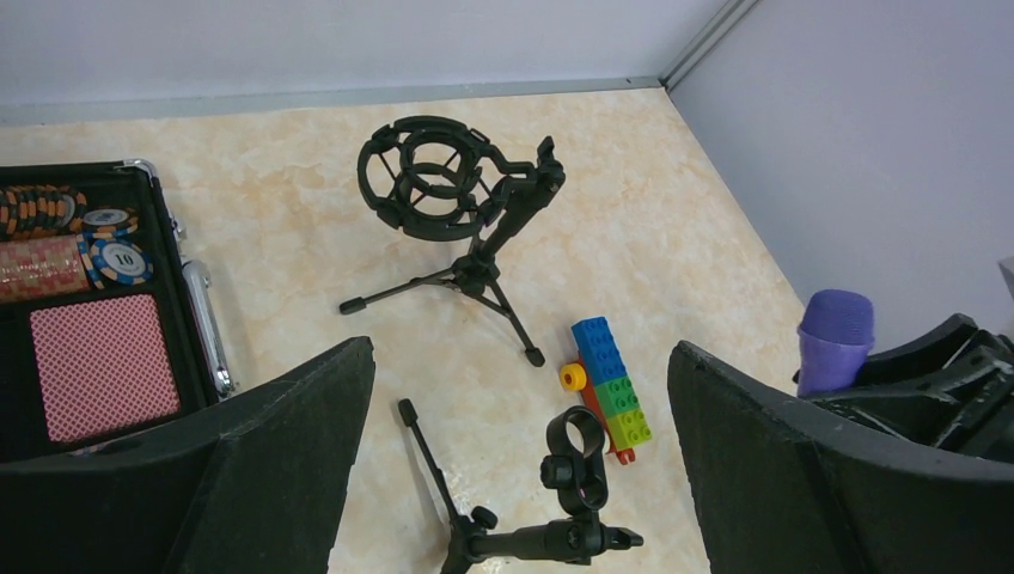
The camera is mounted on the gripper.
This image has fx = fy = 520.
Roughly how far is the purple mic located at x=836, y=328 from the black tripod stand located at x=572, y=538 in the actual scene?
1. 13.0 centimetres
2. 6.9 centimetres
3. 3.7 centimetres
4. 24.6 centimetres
4.
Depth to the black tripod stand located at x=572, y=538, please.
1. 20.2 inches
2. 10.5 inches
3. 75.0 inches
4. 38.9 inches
2.
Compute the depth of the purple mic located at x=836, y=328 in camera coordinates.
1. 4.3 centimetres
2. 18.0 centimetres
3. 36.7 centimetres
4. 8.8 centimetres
3.
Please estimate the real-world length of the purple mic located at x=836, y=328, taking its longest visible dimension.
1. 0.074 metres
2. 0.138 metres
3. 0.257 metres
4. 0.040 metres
1.
